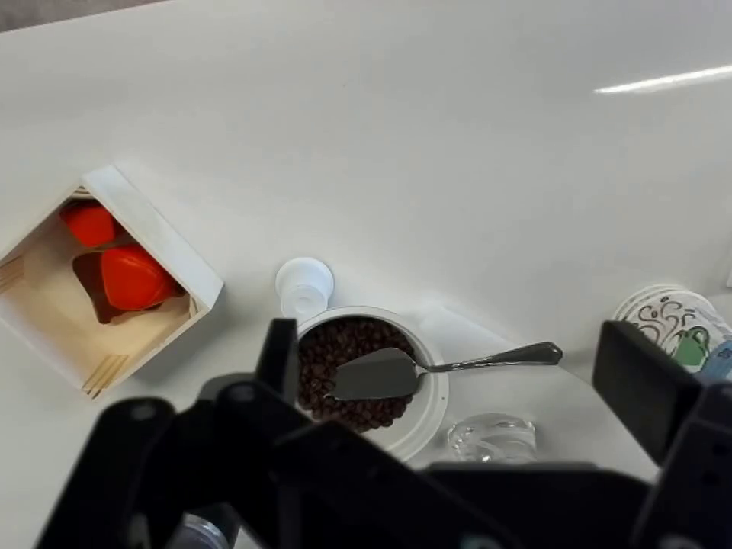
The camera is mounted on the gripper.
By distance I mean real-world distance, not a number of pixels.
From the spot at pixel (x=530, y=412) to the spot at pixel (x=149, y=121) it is 435mm.
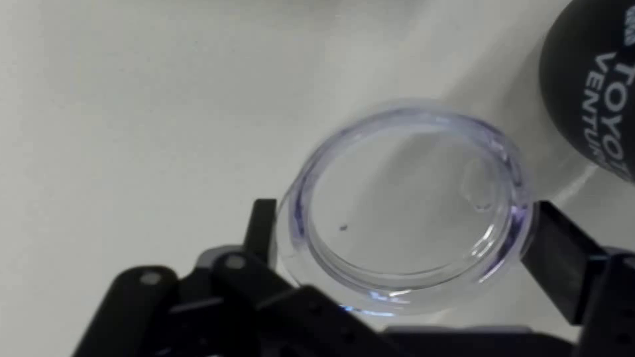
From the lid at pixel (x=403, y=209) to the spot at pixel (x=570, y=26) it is 119mm.
